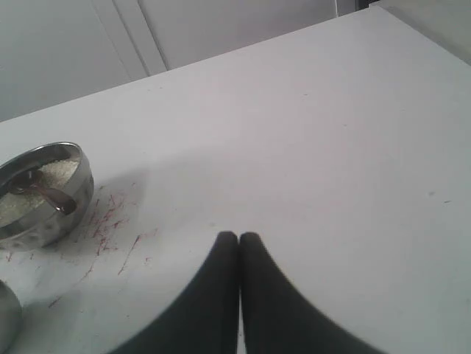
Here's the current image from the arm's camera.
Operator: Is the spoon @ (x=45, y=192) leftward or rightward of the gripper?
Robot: left
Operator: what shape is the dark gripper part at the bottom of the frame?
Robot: It's wide at the base and tapers upward to a narrow tip.
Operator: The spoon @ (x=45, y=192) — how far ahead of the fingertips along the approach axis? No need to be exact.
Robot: 23 cm
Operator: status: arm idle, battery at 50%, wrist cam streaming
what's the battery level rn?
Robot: The battery is at 50%.
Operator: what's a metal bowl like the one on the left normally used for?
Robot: It's normally used for holding or mixing food.
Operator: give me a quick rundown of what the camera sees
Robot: A mostly empty white tabletop fills the view, with a metal bowl of pale grainy stuff at the left and part of another metal item below it. There are some reddish smears on the surface near the bowl. A dark gripper part pokes in from the bottom edge.
